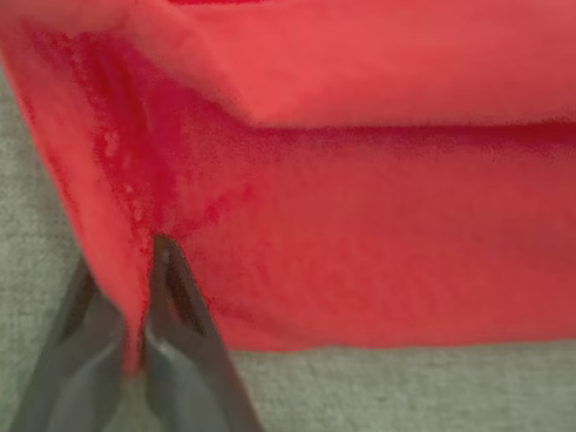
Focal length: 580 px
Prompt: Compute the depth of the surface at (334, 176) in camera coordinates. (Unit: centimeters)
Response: Close to 11.3 cm.

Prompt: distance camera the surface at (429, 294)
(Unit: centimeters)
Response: The depth is 11.5 cm.

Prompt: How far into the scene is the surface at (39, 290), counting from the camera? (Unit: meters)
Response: 0.084 m or so.

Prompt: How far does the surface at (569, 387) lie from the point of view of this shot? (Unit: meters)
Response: Its depth is about 0.123 m.

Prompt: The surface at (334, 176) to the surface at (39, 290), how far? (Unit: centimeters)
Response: Roughly 5.8 cm in a straight line.

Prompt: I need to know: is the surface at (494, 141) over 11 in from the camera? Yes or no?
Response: no

